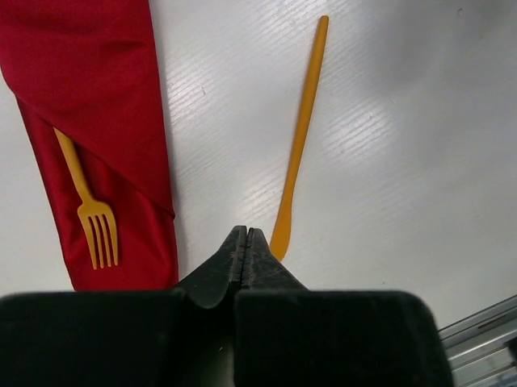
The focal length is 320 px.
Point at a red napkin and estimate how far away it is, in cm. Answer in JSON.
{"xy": [77, 58], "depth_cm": 17.7}
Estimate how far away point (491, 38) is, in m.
0.20
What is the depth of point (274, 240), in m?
0.24
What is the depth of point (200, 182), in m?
0.23
